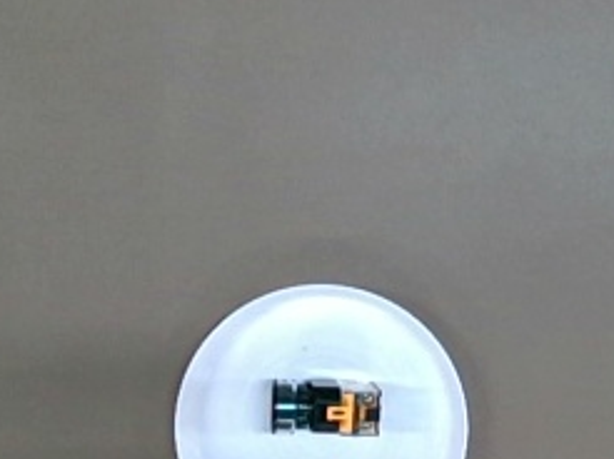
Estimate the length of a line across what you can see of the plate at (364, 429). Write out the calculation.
True size ≈ 18.5 cm
Endpoints: (175, 429), (467, 429)
Apparent size = 467 − 175 = 292 px
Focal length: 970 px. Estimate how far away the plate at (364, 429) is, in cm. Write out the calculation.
Depth = focal length × true size / apparent size = 970 × 18.5 / 292 = 61.5 cm
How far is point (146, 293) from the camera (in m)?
0.61
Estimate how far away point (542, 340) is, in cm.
62.6
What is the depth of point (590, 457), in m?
0.63
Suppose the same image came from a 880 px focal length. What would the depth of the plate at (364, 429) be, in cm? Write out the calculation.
Depth = focal length × true size / apparent size = 880 × 18.5 / 292 = 55.8 cm
